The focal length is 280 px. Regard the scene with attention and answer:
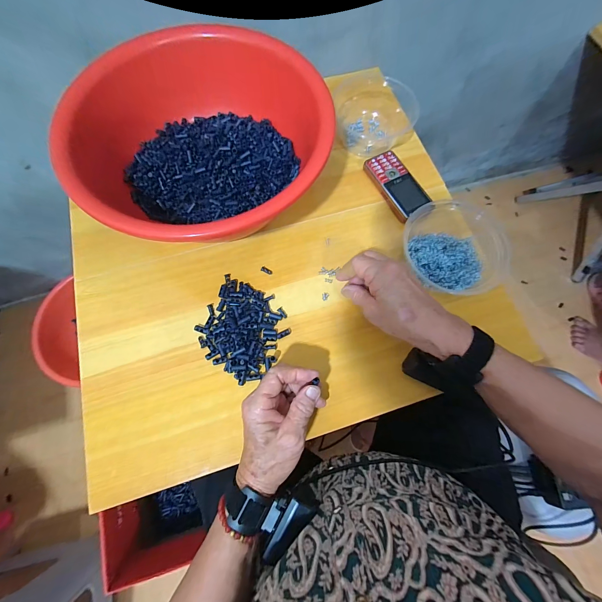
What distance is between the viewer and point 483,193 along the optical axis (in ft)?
3.58

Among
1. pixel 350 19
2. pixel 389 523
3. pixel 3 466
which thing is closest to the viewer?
pixel 389 523

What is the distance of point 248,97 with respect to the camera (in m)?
0.46

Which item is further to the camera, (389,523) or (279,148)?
(279,148)

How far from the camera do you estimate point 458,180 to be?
3.515 ft

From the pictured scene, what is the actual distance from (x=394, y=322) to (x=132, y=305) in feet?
1.19

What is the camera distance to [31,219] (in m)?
0.71

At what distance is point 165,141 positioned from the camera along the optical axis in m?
0.43

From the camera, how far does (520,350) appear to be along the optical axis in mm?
395

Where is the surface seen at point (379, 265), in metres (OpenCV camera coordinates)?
(0.087, -0.040, 0.306)

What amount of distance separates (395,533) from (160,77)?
634mm

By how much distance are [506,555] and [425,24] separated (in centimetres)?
77.7

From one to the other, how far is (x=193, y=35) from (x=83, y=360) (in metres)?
0.47

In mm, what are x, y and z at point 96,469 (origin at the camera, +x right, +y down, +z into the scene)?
(-243, 201, 327)

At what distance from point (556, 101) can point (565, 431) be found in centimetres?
103.3

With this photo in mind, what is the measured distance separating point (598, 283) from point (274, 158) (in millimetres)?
1212

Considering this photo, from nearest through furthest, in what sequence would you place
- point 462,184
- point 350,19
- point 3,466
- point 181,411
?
point 181,411
point 350,19
point 3,466
point 462,184

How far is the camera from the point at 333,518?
27.5 cm

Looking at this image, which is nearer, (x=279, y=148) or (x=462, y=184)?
(x=279, y=148)

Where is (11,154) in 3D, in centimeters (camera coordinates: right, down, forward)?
(-60.6, -30.7, 57.7)

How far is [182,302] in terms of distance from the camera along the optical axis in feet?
1.35

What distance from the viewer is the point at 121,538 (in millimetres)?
582

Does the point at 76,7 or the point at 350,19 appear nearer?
the point at 76,7
